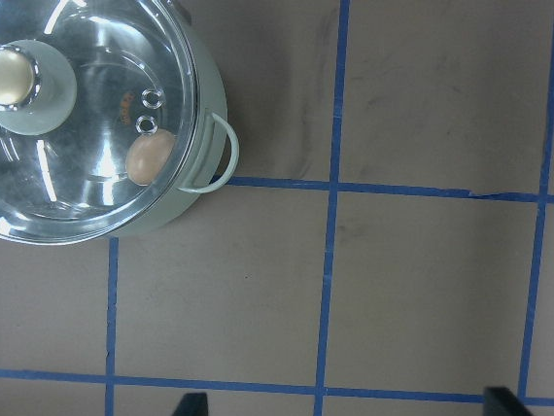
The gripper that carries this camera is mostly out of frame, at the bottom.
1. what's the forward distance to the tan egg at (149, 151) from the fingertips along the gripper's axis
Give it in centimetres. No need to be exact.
Close to 27 centimetres.
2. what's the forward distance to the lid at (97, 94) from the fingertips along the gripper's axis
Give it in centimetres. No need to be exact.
Close to 29 centimetres.
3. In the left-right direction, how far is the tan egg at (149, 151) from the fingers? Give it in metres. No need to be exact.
0.16 metres to the left, roughly.
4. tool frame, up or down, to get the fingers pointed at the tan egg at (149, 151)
Move up.
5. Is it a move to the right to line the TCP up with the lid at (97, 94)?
Nope
